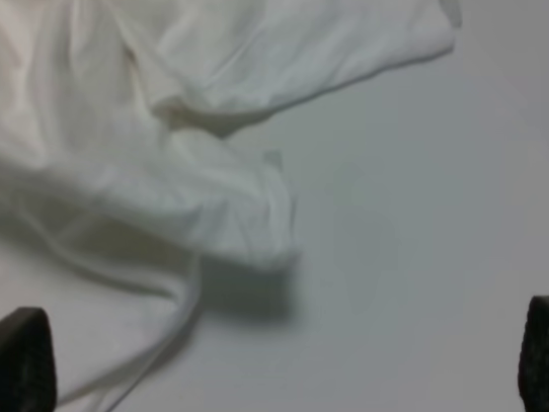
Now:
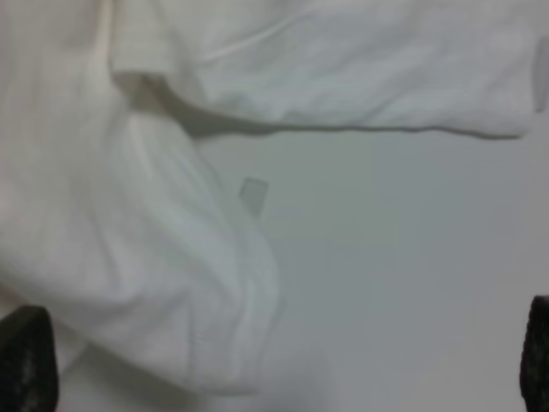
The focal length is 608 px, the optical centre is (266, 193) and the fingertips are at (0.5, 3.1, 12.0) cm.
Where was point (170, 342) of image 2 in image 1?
[230, 234]
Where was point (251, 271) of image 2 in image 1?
[270, 186]
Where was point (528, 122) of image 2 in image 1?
[452, 37]
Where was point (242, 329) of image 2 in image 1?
[273, 216]
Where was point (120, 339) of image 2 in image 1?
[200, 239]
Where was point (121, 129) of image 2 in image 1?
[167, 140]
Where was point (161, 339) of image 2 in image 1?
[224, 234]
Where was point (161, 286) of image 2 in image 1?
[210, 199]
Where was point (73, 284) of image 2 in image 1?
[158, 206]
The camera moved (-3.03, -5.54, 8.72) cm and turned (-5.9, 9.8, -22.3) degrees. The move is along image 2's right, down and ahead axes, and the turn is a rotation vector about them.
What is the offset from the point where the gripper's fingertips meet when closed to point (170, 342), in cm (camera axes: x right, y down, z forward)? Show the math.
In image 1: (230, 234)
Lens distortion: small
With the camera's turn undone = (230, 234) rotated by (5.9, -9.8, 22.3) degrees = (125, 135)
Shift in y = 135 - 342 = -207 px
Pixels from centre = 135 - 193 = -58 px
Depth = (focal length * move down - pixels from centre * move ahead) / shift = (608 * (-5.54) - (-58) * 8.72) / (-207) = (-3368.32 - (-505.76)) / (-207) = -2862.56 / (-207) = 13.8 cm
Right of the camera = (x - centre x) * depth / focal length = (170 - 266) * 13.8 / 608 = -2.2 cm
Down from the camera = (y - centre y) * depth / focal length = (342 - 193) * 13.8 / 608 = 3.4 cm
Offset = (right, down, depth) - fingertips = (-2.2, 3.4, 13.8) - (0.5, 3.1, 12.0) = (-2.7, 0.3, 1.8) cm
Would the fingertips close on that exact spot? no
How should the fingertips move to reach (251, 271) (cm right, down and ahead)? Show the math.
In image 1: (270, 186)
Lens distortion: small
With the camera's turn undone = (270, 186) rotated by (5.9, -9.8, 22.3) degrees = (182, 106)
Shift in y = 106 - 271 = -165 px
Pixels from centre = 106 - 193 = -87 px
Depth = (focal length * move down - pixels from centre * move ahead) / shift = (608 * (-5.54) - (-87) * 8.72) / (-165) = (-3368.32 - (-758.64)) / (-165) = -2609.68 / (-165) = 15.8 cm
Right of the camera = (x - centre x) * depth / focal length = (251 - 266) * 15.8 / 608 = -0.4 cm
Down from the camera = (y - centre y) * depth / focal length = (271 - 193) * 15.8 / 608 = 2.0 cm
Offset = (right, down, depth) - fingertips = (-0.4, 2.0, 15.8) - (0.5, 3.1, 12.0) = (-0.9, -1.1, 3.8) cm
Would the fingertips close on that exact spot? no
